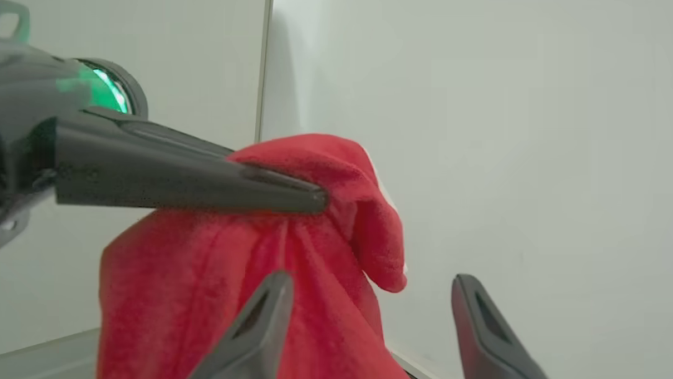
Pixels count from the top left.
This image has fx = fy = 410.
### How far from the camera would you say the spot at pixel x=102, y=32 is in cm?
66.6 centimetres

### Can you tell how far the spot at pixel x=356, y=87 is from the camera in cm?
93.5 centimetres

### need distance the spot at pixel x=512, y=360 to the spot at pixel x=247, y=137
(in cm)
86.8 centimetres

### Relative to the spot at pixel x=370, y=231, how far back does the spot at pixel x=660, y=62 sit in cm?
36.5 centimetres

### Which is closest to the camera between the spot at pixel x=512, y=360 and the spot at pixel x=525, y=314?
the spot at pixel x=512, y=360

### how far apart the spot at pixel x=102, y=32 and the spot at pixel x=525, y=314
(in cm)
80.3 centimetres

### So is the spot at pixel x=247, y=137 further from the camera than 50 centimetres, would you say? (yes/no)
yes

